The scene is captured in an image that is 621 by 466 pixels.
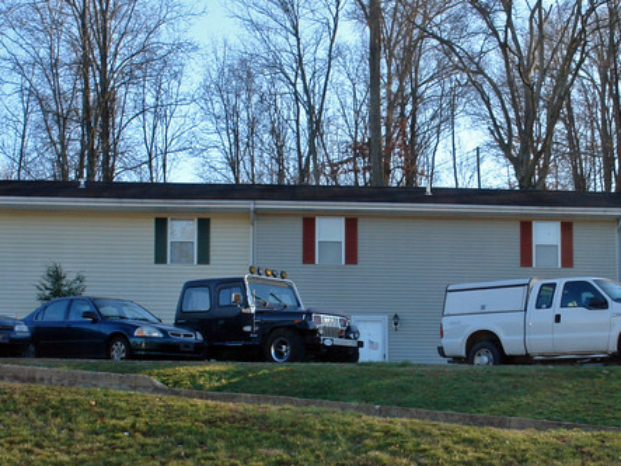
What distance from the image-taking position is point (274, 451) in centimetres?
1074

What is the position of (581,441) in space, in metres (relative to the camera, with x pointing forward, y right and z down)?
(11.48, 2.80, 2.15)

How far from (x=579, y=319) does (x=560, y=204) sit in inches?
366

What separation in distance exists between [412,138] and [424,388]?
1178 inches

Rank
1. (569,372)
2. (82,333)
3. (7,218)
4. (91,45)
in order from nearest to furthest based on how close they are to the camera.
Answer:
(569,372) < (82,333) < (7,218) < (91,45)

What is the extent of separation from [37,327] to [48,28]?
75.7ft

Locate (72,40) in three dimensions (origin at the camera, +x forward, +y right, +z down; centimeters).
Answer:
(4123, -857, -696)

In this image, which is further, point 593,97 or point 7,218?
point 593,97

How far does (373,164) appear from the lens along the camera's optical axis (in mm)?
38132

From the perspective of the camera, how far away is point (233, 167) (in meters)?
49.8

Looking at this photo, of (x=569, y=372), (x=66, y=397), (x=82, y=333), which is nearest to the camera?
(x=66, y=397)

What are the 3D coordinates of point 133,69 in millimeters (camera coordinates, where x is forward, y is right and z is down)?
(41196, -6356, -5913)

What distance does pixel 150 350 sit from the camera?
2013 centimetres

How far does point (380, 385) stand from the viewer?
1674 cm

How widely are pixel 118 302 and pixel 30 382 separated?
710 centimetres

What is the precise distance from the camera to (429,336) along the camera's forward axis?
2746 cm

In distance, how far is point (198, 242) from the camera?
27637 millimetres

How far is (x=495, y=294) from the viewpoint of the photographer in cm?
2077

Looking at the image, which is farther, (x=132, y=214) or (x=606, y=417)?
(x=132, y=214)

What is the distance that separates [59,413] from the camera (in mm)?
11882

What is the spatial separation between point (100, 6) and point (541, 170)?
17321 mm

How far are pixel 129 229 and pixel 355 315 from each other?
5858 mm
